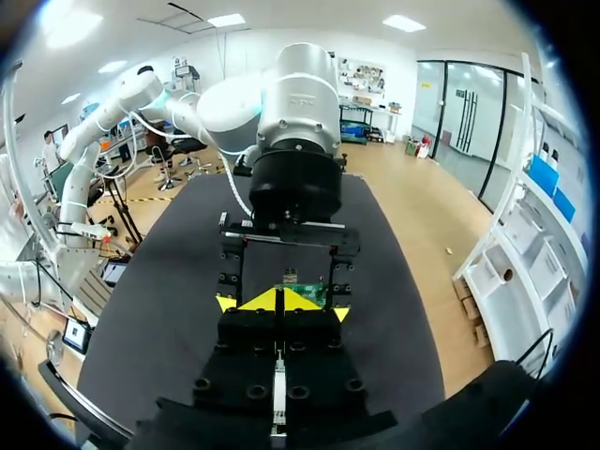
Input: From the camera, how far is the spot at [166, 146]?
Options: 1.29 meters | 2.05 meters
Output: 2.05 meters
Input: What is the distance between the camera and the spot at [264, 170]?
Options: 0.26 meters | 0.12 meters | 0.06 meters
Output: 0.12 meters
Input: I want to know how far the spot at [393, 126] is from the camera.
Options: 3.61 meters | 1.19 meters | 2.07 meters | 6.29 meters
Output: 3.61 meters
Input: Now find how far the spot at [250, 293] is from the spot at [393, 126].
Options: 4.62 meters | 2.34 meters | 9.13 meters
Output: 4.62 meters
Input: dist the spot at [271, 107] to the spot at [218, 59]?
Options: 0.88 meters | 0.41 meters | 1.93 meters | 4.20 meters
Output: 4.20 meters
Input: Which sits closer to the camera, the spot at [250, 293] or the spot at [271, 107], in this frame?
Options: the spot at [250, 293] | the spot at [271, 107]
Output: the spot at [271, 107]
